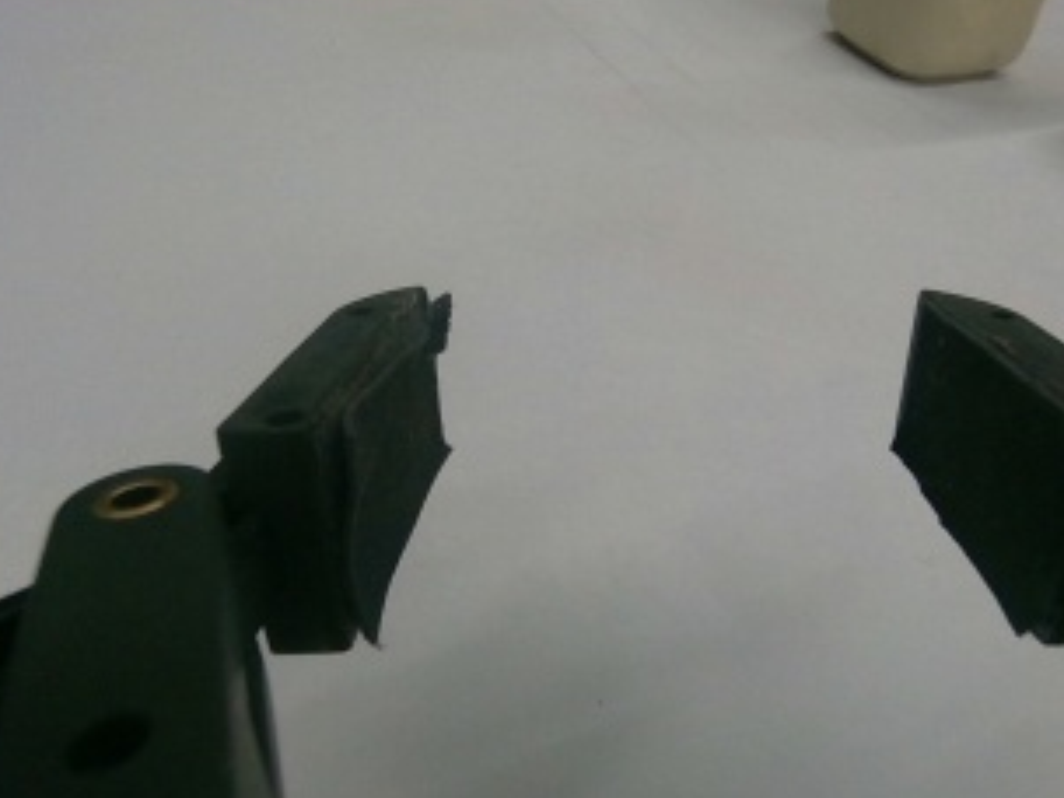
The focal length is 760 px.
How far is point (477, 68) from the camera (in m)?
0.317
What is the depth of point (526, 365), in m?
0.191
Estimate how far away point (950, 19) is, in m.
0.331
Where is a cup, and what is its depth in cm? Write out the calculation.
Location: (943, 15)
Edges: (831, 28), (1030, 28)
Size in the image = 1030 - 831 = 199 px
Physical size ≈ 9.1 cm
Depth = focal length · physical size / size in the image = 760 · 9.1 / 199 = 34.8 cm
